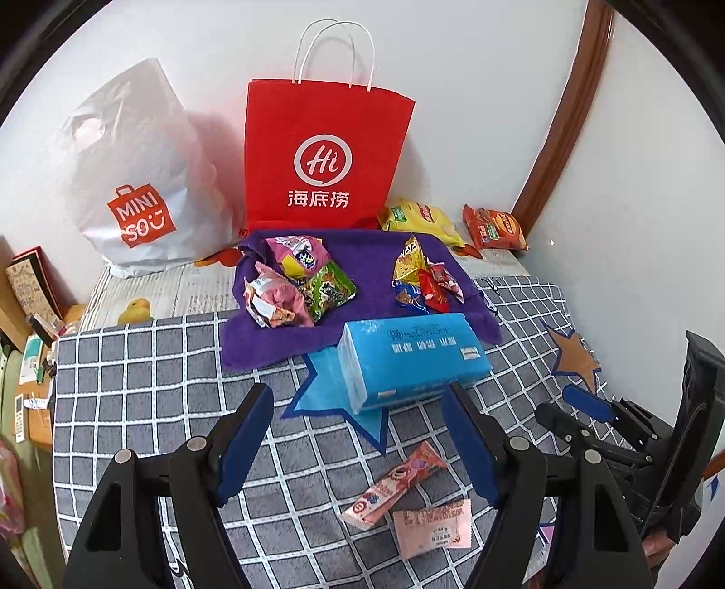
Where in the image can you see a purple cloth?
(362,253)

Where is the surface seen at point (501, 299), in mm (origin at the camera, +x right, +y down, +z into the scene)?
(262, -30, 464)

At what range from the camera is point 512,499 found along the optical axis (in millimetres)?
50

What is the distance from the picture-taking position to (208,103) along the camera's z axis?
29.6cm

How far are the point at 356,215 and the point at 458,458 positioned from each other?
38.3 cm

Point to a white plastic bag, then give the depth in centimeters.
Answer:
(140, 181), 23.7 centimeters

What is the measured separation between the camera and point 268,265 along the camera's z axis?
1.270 feet

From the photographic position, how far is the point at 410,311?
390 mm

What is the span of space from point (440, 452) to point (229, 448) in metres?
0.26

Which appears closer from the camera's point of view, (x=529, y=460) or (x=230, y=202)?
(x=529, y=460)

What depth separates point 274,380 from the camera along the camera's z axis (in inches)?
11.32

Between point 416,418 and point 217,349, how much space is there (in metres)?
0.24

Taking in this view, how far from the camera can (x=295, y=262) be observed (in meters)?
0.34

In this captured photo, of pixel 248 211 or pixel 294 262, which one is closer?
pixel 294 262

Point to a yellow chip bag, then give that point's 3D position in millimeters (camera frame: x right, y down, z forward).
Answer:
[416,217], at (115, -193, 516)

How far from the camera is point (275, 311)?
26.9cm

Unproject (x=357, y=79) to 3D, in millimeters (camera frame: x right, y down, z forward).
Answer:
(-1, -392, 342)

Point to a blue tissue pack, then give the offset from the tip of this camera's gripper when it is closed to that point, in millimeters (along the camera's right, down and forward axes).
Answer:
(412, 358), offset (55, 8, 143)

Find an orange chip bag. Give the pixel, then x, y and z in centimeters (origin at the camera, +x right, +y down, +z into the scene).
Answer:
[494,229], at (32.4, -20.6, 58.7)

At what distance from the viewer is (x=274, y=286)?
0.28 metres

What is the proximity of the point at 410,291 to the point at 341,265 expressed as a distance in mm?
116

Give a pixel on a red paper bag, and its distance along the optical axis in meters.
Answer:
(321, 153), 0.345 meters
